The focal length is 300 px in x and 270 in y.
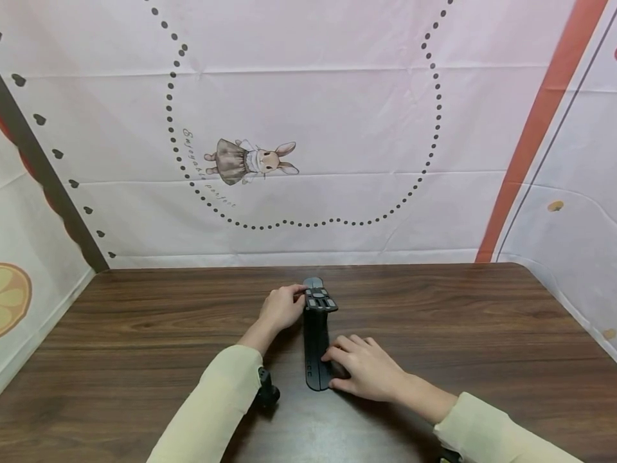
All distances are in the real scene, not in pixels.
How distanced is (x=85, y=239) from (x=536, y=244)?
97.1 cm

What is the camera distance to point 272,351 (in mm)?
536

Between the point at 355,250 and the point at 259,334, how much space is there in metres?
0.325

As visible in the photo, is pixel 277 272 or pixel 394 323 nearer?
pixel 394 323

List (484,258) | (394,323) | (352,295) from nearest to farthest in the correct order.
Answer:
(394,323), (352,295), (484,258)

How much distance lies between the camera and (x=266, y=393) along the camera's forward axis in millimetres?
426

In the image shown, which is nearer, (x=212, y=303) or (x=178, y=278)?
(x=212, y=303)

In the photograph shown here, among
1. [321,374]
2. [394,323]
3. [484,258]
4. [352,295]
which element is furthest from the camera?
[484,258]

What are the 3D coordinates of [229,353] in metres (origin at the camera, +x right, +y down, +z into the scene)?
(-0.106, 0.182, 0.410)

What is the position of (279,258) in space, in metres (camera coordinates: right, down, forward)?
(-0.067, 0.068, 0.701)

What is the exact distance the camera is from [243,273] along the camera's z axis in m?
0.680

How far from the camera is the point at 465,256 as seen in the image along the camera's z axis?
0.709m

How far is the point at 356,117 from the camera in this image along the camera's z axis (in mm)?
547

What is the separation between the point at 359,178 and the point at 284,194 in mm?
158

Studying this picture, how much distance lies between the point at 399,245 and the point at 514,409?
36.7 centimetres

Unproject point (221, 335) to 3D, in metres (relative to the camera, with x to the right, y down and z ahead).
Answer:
(-0.160, 0.211, 0.561)

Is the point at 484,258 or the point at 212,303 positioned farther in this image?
the point at 484,258

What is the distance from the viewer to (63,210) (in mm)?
601

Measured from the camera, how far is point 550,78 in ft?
1.661

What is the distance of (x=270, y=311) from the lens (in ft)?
1.603

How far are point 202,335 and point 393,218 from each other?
46.1 cm

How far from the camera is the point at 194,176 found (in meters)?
0.581

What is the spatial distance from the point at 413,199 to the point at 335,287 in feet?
0.871
